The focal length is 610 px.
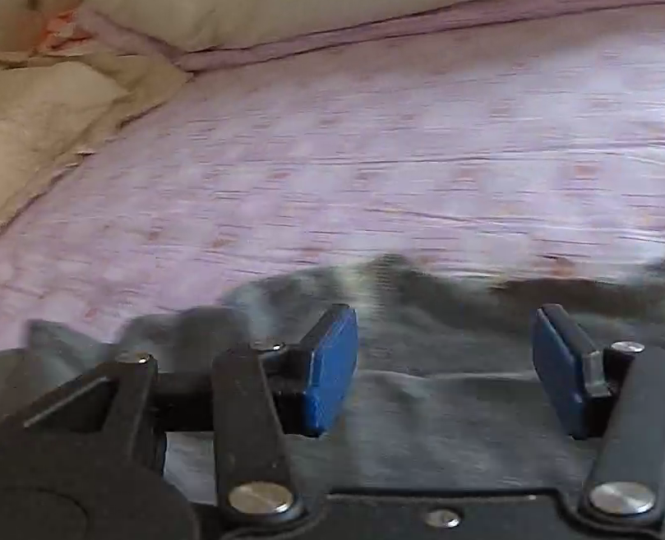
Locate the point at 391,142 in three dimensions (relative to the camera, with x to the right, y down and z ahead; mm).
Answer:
(44, -96, 453)

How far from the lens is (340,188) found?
0.43 meters

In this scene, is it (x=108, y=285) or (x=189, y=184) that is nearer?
(x=108, y=285)

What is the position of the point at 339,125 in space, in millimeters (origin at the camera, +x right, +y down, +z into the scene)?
(5, -122, 510)

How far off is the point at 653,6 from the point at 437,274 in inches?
14.95

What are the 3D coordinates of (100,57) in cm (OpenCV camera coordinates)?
(-34.9, -29.1, 81.4)

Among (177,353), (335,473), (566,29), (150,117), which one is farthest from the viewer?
(150,117)

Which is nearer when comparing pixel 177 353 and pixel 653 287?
pixel 653 287

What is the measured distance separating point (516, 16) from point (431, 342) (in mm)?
422

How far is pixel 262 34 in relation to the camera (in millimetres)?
720

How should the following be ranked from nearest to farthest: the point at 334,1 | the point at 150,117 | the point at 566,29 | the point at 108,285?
the point at 108,285
the point at 566,29
the point at 334,1
the point at 150,117

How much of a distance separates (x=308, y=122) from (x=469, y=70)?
5.92 inches

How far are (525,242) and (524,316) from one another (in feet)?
0.20

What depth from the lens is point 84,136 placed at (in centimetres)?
74.3

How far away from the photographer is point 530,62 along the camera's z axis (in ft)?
1.56

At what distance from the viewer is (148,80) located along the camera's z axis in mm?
802

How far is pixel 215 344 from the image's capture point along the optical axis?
324mm

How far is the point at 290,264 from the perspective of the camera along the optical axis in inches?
15.03

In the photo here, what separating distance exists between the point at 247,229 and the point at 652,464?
384 mm

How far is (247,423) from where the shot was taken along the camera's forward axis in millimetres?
78

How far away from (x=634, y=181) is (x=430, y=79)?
0.26 metres

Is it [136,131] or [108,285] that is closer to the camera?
[108,285]

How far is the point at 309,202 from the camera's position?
1.407 feet
